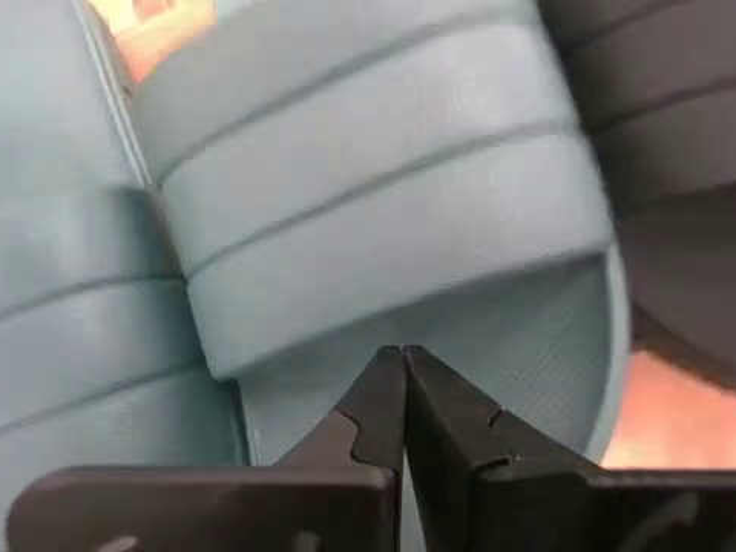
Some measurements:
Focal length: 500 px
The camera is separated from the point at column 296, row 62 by 0.106 m.
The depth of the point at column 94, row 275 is 0.113 m.
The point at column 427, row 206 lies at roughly 0.102 m from the camera.
